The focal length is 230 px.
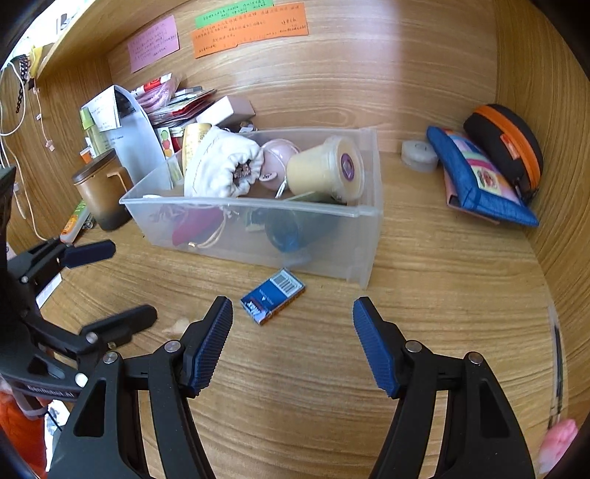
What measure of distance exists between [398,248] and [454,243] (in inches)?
2.68

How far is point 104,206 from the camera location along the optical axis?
10.14 inches

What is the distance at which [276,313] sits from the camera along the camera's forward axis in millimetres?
168

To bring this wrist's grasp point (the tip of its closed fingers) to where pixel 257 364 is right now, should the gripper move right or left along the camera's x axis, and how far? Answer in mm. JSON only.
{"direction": "left", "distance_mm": 24}

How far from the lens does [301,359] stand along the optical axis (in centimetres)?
14.2

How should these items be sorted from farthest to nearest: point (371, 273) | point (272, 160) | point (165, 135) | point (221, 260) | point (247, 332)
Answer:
point (165, 135)
point (272, 160)
point (221, 260)
point (371, 273)
point (247, 332)

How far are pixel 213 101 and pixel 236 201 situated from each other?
1.065ft

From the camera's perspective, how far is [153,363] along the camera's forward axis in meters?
0.061

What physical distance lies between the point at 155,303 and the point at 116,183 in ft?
0.699

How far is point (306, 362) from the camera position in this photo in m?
0.140

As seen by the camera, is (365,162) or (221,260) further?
(365,162)

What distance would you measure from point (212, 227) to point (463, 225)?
10.49 inches

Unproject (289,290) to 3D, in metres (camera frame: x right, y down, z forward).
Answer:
(-0.001, 0.035, 0.176)

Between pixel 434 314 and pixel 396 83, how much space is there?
33.0cm

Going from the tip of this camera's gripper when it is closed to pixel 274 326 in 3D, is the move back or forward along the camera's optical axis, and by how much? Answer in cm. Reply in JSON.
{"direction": "forward", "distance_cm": 3.3}

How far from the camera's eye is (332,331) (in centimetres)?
15.3

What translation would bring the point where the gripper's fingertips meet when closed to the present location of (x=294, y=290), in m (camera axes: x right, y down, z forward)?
(0.001, -0.001, 0.046)

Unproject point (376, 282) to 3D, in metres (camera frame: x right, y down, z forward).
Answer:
(0.070, 0.031, 0.177)

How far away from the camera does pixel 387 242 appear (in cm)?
20.7

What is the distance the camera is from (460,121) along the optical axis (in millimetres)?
258

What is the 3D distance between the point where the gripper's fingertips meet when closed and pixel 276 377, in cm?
5.4

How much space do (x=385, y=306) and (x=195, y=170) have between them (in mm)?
247

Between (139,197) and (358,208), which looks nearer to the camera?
(358,208)

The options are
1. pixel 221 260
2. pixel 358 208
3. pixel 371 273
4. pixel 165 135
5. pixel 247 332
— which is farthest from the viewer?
pixel 165 135

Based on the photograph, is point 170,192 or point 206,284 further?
point 170,192

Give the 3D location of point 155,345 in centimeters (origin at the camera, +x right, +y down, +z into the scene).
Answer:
(-11.6, 8.5, 15.5)

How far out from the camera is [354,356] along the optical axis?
138 millimetres
